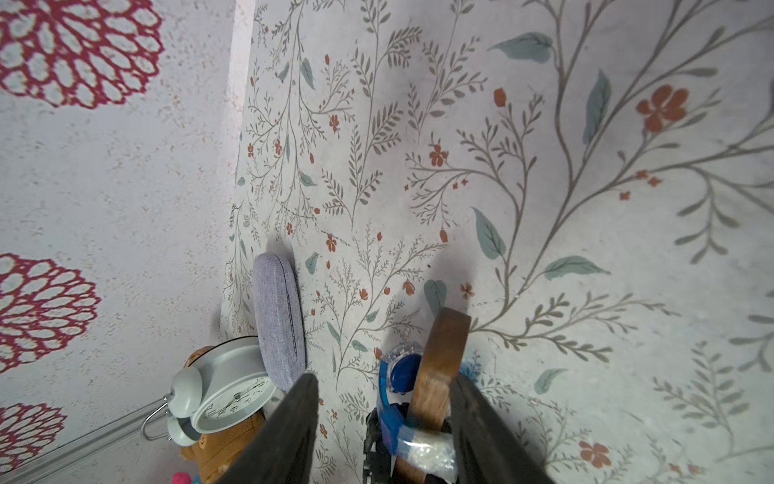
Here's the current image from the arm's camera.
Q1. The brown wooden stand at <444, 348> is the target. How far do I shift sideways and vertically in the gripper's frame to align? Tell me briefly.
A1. It's 3.1 centimetres to the right and 2.2 centimetres down.

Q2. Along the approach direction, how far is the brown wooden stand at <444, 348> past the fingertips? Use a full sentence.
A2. Depth-wise, along the approach, the brown wooden stand at <444, 348> lies in front of the fingers by 3.9 centimetres.

